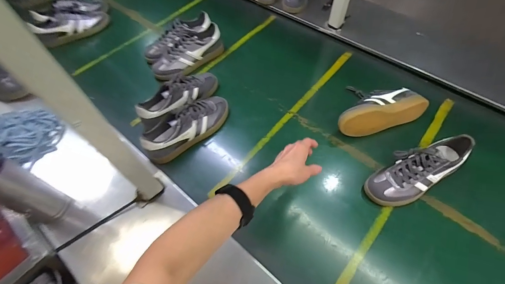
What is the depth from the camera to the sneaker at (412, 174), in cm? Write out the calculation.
Edges: (374, 202), (464, 134)
Physical span across the line of sight ~ 27.9 cm
Span in the image = sqrt((464 - 374)**2 + (202 - 134)**2) = 113 px
Focal length ~ 250 px
Depth = focal length * physical span / span in the image = 250 * 27.9 / 113 = 61.7 cm
